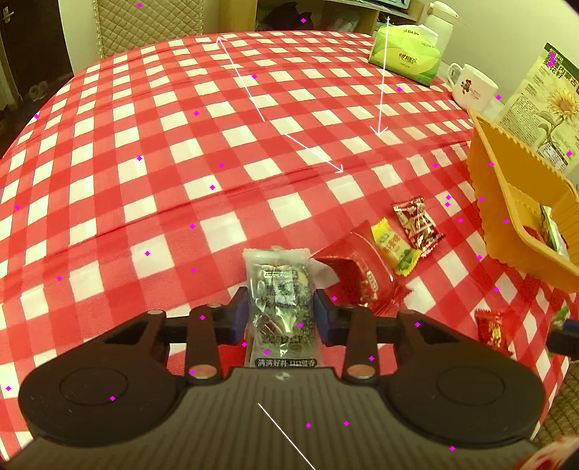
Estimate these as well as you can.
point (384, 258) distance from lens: 6.8 in
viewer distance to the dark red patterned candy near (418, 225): 8.4 in
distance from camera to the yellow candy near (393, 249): 7.8 in
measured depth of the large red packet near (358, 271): 6.4 in
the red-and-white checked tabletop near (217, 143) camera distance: 10.0 in
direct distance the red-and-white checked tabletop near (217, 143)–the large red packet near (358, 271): 7.1 in
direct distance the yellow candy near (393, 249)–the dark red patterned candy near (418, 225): 1.6 in
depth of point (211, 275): 7.1 in
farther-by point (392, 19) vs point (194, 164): 31.2 in
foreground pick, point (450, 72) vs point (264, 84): Point (264, 84)
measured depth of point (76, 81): 12.6 in
